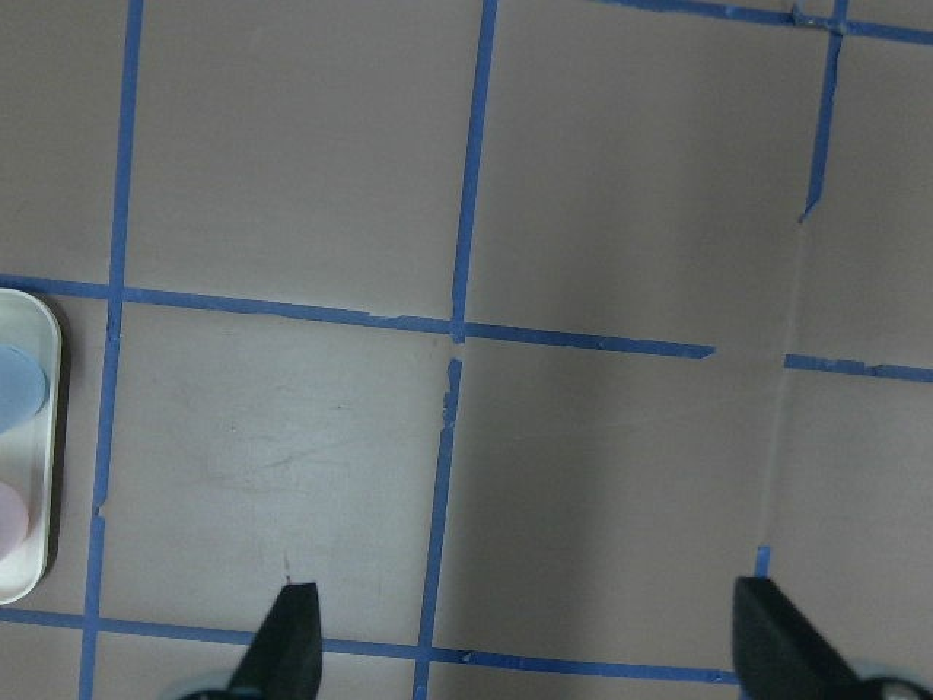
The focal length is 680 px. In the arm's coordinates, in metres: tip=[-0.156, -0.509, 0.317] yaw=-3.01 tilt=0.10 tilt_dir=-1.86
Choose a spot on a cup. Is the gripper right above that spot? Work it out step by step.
Cup: at (24, 387)
Spot straight below the gripper: (473, 423)
Gap right in the picture ≈ -0.301 m
Gap up in the picture ≈ 0.035 m
Picture right, in the arm's axes = (cos(yaw), sin(yaw)) = (cos(-3.01), sin(-3.01)) = (-0.991, -0.131)
Picture up, in the arm's axes = (-sin(yaw), cos(yaw)) = (0.131, -0.991)
Move = gap right × picture right + gap up × picture up = -0.301 × (-0.991, -0.131) + 0.035 × (0.131, -0.991) = (0.303, 0.005) m
Target = tip + move = (-0.156, -0.509) + (0.303, 0.005) = (0.147, -0.504) m
Length of the move = √(0.303² + 0.005²) = 0.303 m
Lined up (within 0.02 m)? 0.303 ≥ 0.02, so no
